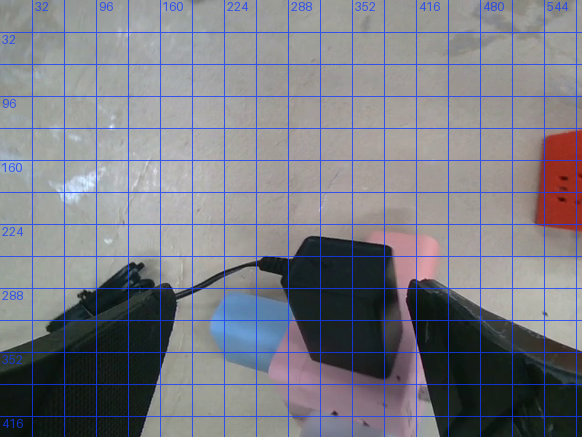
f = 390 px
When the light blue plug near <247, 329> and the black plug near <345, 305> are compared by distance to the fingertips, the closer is the black plug.
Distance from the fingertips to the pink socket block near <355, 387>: 4.5 cm.
